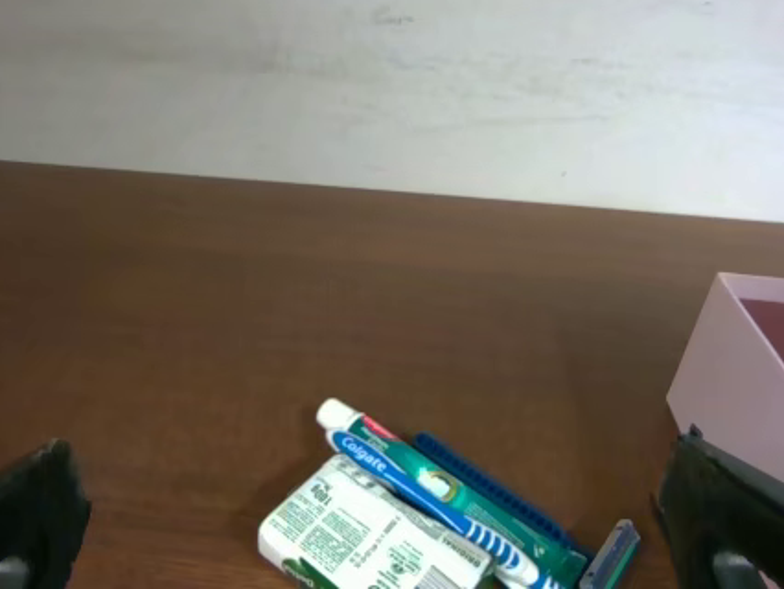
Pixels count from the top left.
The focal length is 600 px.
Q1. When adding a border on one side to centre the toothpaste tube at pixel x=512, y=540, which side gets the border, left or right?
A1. right

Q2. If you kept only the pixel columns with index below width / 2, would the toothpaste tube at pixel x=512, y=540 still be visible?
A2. no

